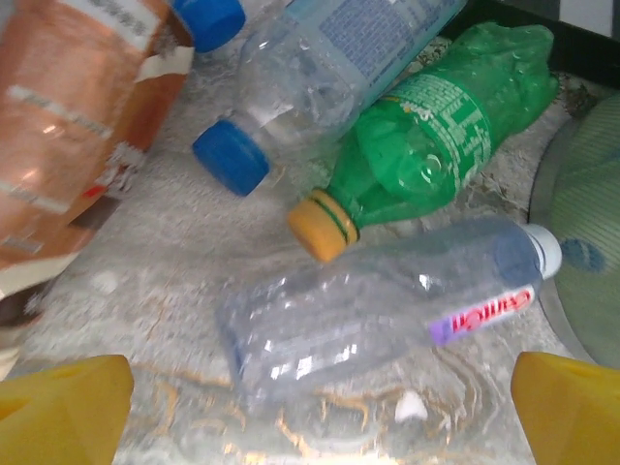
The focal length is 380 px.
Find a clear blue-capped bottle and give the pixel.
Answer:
[310, 86]

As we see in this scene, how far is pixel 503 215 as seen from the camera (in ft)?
0.811

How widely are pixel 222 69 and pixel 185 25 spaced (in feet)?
0.138

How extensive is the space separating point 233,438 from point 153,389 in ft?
0.157

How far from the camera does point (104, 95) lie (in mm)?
130

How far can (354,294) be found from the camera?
0.536ft

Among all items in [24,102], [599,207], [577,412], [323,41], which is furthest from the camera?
[599,207]

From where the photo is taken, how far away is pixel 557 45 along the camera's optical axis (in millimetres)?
231

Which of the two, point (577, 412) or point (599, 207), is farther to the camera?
point (599, 207)

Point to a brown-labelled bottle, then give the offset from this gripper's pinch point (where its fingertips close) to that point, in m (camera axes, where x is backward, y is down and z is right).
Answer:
(78, 126), offset (-0.034, -0.071, -0.081)

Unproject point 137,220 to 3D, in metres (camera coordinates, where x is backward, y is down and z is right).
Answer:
(-0.183, -0.006, -0.086)

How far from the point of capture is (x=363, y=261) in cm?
17.5

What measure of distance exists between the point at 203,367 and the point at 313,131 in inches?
4.99

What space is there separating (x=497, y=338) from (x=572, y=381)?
18.6 cm

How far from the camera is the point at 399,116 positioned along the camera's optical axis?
0.167 m

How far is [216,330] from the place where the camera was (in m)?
0.191

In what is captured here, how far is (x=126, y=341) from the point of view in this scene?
179 millimetres

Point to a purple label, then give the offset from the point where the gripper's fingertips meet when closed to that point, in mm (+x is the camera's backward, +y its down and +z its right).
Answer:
(445, 330), offset (-79, 9, 58)

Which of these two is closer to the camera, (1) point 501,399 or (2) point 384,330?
(2) point 384,330

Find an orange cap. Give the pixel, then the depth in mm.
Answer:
(324, 225), 164 mm

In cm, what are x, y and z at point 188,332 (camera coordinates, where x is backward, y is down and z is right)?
(-18.8, 4.9, -6.3)
